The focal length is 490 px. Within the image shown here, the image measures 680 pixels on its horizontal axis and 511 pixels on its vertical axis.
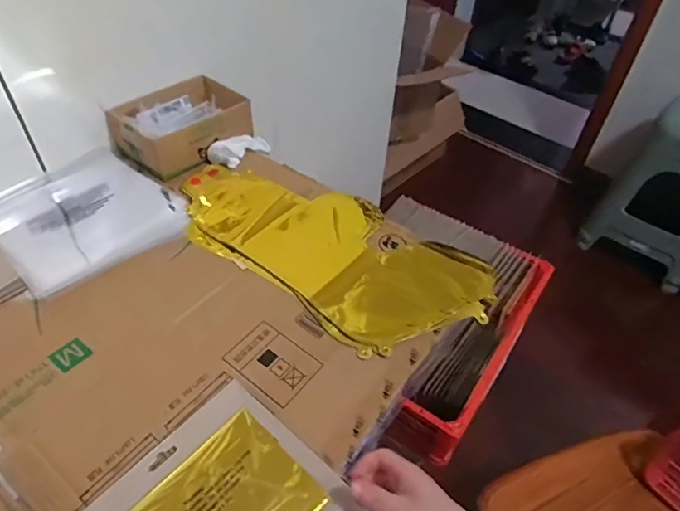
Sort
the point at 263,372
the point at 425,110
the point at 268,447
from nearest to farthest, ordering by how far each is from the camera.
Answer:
the point at 268,447, the point at 263,372, the point at 425,110

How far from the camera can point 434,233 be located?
106.0 centimetres

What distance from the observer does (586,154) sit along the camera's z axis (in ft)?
8.520

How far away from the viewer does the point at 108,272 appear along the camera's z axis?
1.964 ft

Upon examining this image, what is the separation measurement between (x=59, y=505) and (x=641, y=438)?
2.999 feet

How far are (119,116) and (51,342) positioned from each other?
37.4cm

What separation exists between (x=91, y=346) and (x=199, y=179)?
29.9 cm

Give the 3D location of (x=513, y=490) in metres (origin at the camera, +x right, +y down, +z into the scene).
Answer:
(0.300, 0.406, 0.839)

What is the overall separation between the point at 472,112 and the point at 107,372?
246.2cm

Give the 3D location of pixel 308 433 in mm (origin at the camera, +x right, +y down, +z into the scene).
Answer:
(-30, 173, 472)

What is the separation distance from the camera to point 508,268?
1014 mm

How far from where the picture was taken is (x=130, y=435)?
0.456 meters

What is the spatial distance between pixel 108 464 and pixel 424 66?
161.4cm

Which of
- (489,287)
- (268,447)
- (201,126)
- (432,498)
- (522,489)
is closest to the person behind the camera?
(432,498)

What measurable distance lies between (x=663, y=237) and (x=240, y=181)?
165.9cm

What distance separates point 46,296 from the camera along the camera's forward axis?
1.829 feet

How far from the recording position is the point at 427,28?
1.541 metres

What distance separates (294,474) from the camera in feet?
1.439

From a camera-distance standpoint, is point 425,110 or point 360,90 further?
point 425,110

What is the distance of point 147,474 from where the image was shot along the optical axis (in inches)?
16.99

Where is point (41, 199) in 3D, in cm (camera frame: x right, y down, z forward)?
(-43.9, -8.2, 71.5)

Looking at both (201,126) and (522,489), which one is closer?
(201,126)
